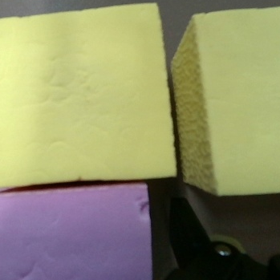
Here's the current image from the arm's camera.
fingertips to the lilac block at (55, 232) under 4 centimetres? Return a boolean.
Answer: false
